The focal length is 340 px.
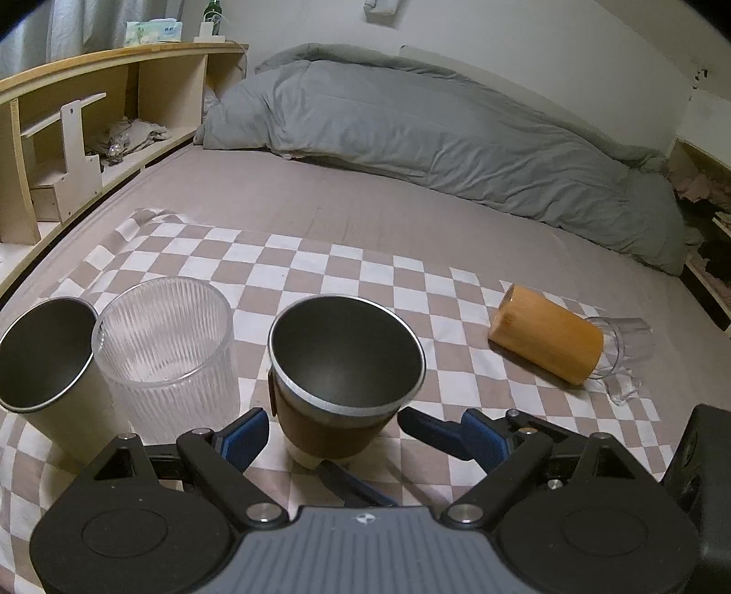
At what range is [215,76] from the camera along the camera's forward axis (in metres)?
0.911

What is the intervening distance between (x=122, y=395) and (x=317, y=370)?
4.13 inches

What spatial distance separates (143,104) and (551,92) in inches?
57.48

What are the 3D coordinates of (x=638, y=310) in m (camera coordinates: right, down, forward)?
(0.738, -0.059, 0.694)

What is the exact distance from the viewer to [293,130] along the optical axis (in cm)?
76.6

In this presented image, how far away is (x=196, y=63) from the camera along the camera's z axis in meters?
0.659

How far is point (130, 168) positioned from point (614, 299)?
118.3 cm

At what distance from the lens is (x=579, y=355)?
0.300 metres

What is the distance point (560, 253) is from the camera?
0.786 m

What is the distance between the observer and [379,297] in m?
0.369

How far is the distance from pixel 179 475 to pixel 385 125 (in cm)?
93.1

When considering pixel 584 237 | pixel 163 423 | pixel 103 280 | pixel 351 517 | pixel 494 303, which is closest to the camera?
pixel 351 517

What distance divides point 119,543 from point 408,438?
0.235 meters

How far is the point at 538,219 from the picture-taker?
922 millimetres

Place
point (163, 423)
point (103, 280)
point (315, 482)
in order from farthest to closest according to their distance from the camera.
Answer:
point (103, 280), point (315, 482), point (163, 423)

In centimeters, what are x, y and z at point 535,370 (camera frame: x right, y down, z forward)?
(18.8, 4.1, 34.0)

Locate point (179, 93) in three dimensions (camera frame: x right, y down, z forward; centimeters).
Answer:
(-55.1, -71.4, 71.9)

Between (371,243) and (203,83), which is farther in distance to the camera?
(203,83)

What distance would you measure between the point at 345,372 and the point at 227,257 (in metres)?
0.246

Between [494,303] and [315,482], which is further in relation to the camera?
[494,303]

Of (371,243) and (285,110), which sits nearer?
(371,243)

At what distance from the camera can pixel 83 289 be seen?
0.312 metres

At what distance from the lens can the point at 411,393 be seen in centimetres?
15.5
